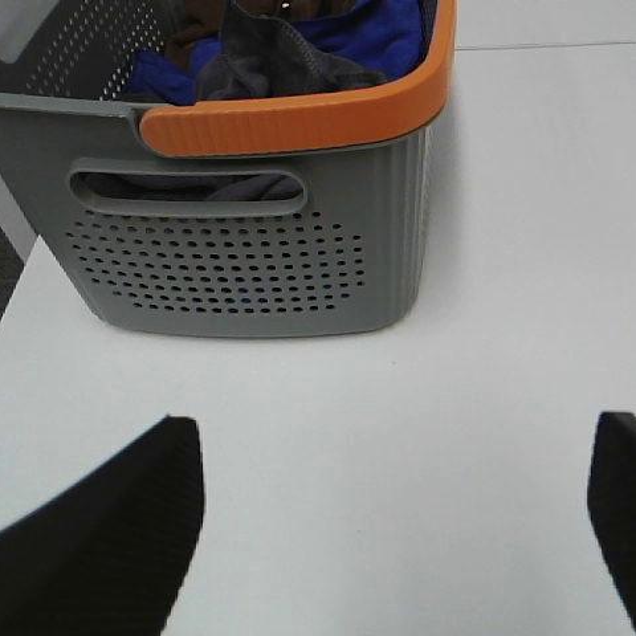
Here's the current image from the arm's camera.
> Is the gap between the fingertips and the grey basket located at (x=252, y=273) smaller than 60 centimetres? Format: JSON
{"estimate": true}
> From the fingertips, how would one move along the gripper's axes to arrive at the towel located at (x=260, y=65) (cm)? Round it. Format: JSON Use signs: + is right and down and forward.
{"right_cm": -9, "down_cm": -6, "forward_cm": 40}
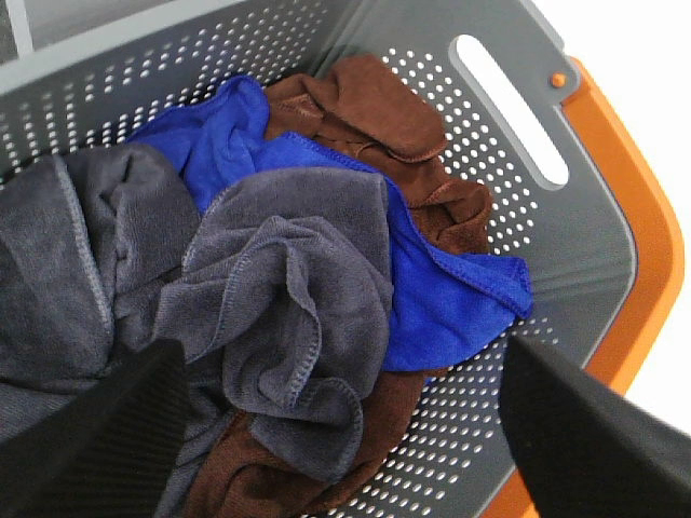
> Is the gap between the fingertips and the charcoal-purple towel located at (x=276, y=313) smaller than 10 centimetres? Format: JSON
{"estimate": false}
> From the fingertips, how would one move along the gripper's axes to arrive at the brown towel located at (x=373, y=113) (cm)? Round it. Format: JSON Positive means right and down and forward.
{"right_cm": 2, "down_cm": -2, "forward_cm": 28}
